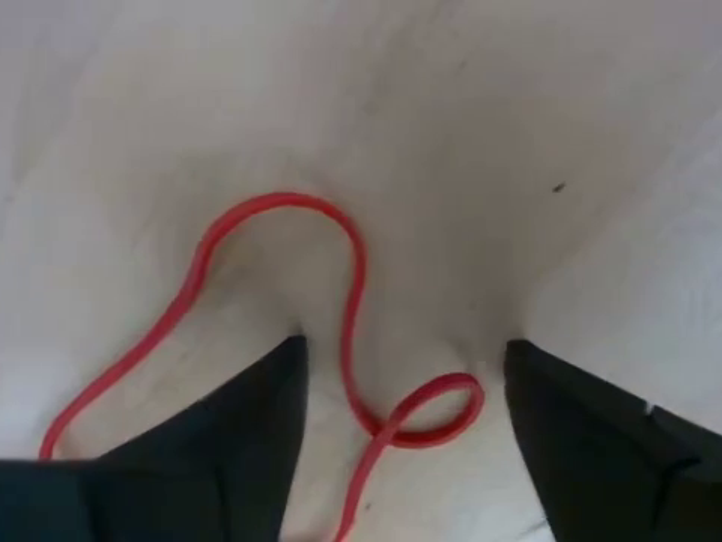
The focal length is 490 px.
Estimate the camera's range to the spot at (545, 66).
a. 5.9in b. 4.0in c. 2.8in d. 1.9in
c
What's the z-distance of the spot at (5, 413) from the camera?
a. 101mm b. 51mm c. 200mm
a
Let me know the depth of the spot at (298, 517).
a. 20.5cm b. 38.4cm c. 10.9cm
c
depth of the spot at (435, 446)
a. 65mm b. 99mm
b
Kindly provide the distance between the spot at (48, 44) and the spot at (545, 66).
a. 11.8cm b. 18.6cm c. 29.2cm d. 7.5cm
d
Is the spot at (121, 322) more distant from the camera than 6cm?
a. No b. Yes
b
